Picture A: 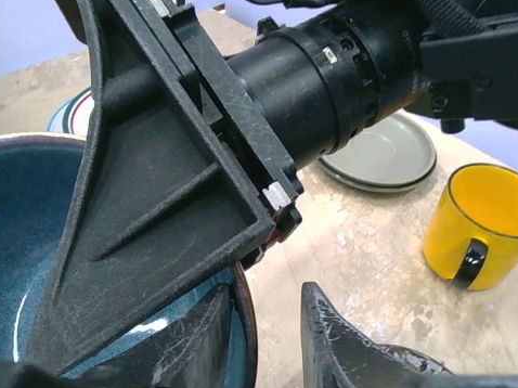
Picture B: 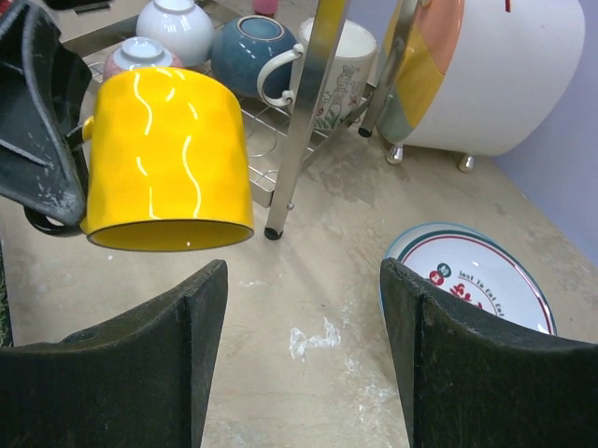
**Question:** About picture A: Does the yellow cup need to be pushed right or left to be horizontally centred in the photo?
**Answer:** left

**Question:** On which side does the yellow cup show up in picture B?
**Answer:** left

